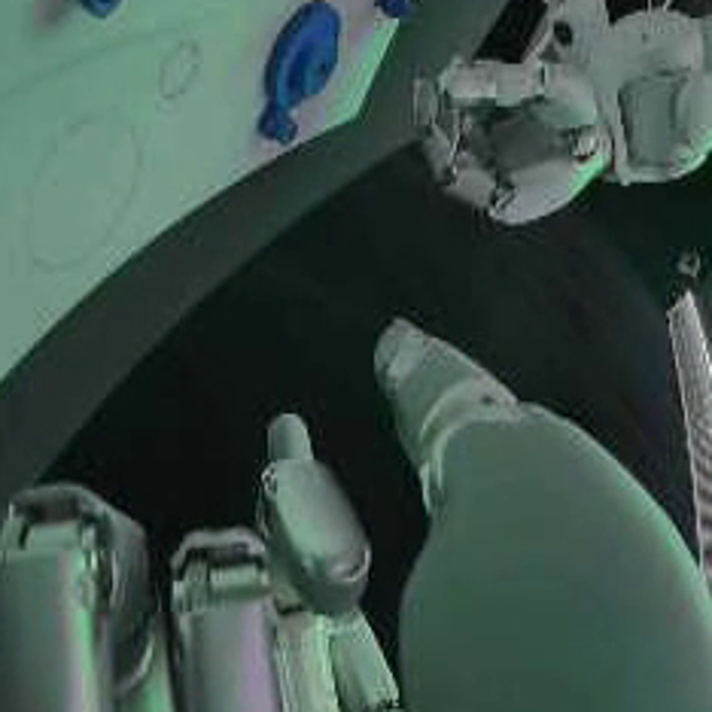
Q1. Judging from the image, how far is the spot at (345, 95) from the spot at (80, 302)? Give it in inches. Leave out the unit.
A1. 10.3

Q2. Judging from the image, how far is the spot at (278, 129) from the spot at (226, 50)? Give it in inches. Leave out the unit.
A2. 2.9

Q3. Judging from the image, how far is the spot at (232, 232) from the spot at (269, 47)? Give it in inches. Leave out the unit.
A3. 5.9

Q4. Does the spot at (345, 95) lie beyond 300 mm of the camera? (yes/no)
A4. yes

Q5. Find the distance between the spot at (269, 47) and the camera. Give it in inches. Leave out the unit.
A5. 8.9

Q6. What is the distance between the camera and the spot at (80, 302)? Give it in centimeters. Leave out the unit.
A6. 21.7

